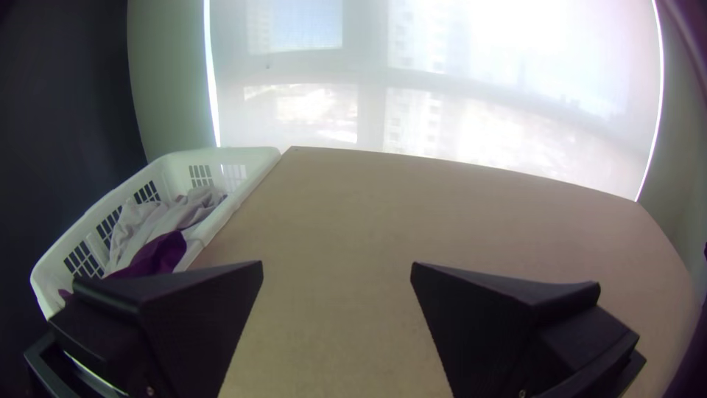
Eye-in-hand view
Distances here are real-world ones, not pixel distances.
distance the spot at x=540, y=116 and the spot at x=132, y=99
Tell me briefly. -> Looks like 170.2 cm.
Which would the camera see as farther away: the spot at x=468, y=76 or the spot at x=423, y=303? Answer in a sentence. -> I think the spot at x=468, y=76.
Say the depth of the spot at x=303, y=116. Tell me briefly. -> 76.9 cm from the camera.
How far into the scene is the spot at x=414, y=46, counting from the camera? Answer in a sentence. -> The depth is 58.5 cm.
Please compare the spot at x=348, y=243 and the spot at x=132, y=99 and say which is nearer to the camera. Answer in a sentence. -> It's the spot at x=348, y=243.
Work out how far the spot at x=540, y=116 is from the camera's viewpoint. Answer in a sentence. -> The depth is 56.9 cm.
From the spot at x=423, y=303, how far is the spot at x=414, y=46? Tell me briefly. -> 71.1 cm or so.
